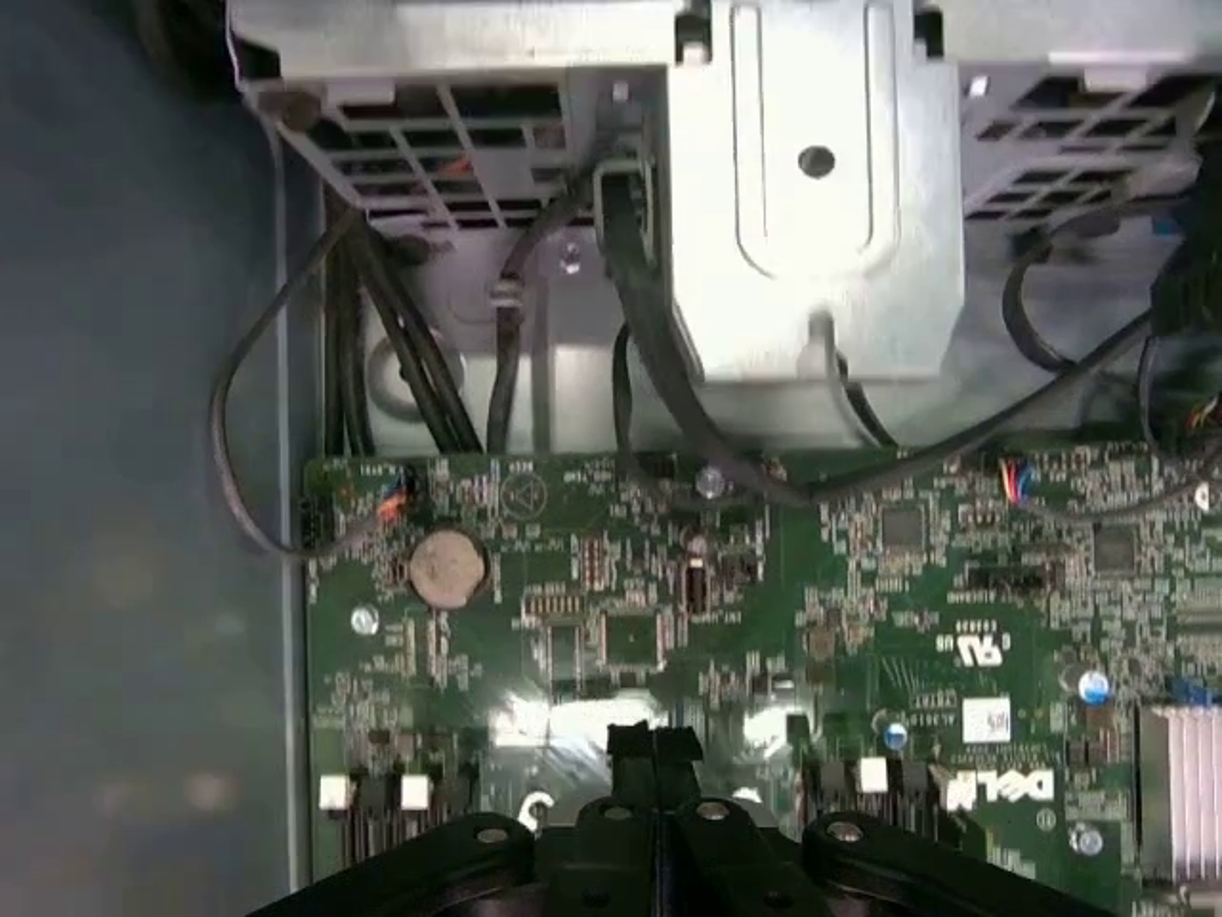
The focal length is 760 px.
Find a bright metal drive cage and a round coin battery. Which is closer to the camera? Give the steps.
Bright metal drive cage: pixel (802, 191), depth ~ 12.4 cm
Round coin battery: pixel (443, 566), depth ~ 20.1 cm
Depths: 12.4 < 20.1
Closer to the camera: bright metal drive cage
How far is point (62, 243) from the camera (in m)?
0.122
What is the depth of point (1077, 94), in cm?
14.0
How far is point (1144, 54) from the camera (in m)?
0.128
